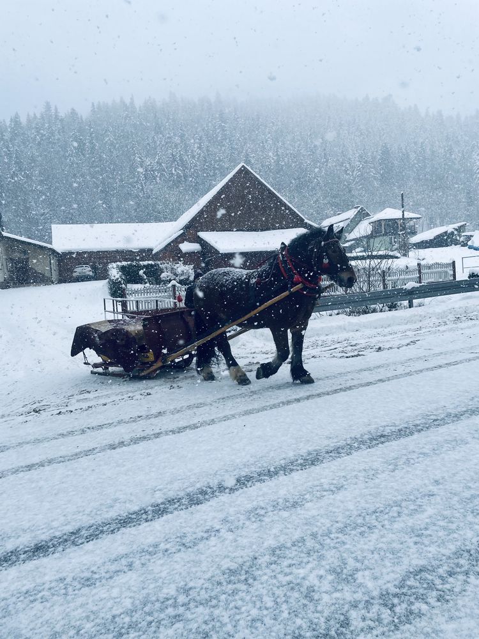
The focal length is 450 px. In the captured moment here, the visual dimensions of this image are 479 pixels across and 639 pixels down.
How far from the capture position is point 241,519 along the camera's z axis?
7.86ft

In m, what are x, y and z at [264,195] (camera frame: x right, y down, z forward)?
(1.75, -8.83, 32.12)

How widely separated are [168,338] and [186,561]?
461 centimetres

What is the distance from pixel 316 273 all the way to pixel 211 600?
12.9 feet

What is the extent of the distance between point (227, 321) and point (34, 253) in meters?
39.5

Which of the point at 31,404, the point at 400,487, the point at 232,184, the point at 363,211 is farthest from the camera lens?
the point at 363,211

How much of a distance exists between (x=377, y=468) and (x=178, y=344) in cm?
426

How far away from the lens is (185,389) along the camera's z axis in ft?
18.7

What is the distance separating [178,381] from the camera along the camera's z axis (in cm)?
628

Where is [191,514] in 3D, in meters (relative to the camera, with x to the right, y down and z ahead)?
(-0.27, 1.07, 2.49)

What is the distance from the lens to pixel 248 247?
29.0 m

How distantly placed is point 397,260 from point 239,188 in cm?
1921

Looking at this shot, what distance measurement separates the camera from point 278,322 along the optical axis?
547cm

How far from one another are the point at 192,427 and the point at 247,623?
239cm

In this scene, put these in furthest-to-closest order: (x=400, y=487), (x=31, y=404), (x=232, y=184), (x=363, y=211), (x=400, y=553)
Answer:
1. (x=363, y=211)
2. (x=232, y=184)
3. (x=31, y=404)
4. (x=400, y=487)
5. (x=400, y=553)

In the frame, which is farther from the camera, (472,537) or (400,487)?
(400,487)

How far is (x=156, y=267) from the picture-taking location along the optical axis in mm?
29906

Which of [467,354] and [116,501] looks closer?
[116,501]

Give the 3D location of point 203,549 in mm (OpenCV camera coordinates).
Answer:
(-173, 1100, 2166)

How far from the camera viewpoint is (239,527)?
7.61 feet

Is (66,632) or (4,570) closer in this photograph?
(66,632)

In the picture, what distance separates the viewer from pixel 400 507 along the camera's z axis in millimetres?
2375

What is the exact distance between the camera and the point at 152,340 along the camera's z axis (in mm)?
6324
